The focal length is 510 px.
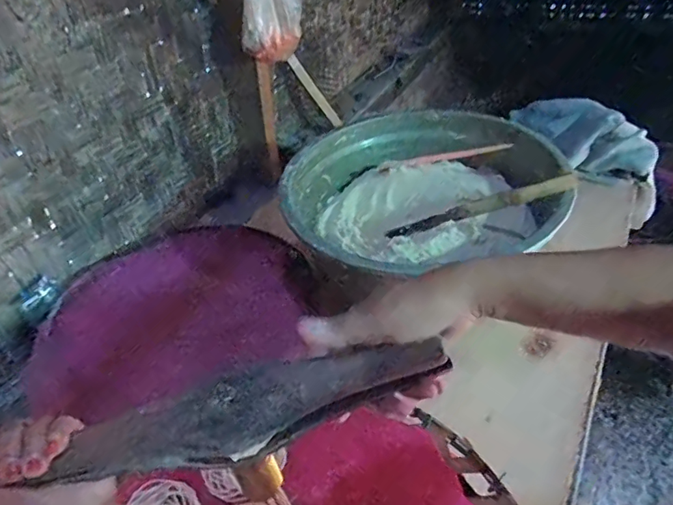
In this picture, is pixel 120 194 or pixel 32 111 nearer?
pixel 32 111

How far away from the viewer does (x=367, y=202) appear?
864 mm

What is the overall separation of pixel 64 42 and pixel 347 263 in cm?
59.9

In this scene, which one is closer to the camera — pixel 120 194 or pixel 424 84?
pixel 120 194

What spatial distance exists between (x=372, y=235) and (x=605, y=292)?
1.452 feet

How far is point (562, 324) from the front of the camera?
38.5cm

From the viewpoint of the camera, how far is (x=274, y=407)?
0.349m

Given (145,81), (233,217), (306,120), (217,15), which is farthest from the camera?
(306,120)

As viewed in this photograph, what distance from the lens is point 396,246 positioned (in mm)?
722

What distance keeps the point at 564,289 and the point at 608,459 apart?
140.6 centimetres

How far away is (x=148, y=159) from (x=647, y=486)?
5.142ft

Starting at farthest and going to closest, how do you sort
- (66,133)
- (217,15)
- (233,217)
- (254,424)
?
(233,217) → (217,15) → (66,133) → (254,424)

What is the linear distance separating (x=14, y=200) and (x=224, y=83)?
538mm

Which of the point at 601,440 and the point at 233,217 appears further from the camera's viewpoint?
the point at 601,440

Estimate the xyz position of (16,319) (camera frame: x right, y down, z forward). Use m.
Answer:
(-0.534, 0.111, 0.858)

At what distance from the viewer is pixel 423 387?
381 mm

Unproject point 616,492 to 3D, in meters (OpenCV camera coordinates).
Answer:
(0.778, 0.666, 1.426)

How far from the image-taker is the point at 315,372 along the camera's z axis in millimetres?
356

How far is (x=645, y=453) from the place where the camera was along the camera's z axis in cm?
150.4

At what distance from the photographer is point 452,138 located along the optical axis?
0.883 meters

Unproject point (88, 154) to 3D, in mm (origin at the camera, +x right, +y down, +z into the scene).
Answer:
(-443, -175, 919)

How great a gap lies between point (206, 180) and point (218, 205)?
2.75 inches

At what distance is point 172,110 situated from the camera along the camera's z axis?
1.073m
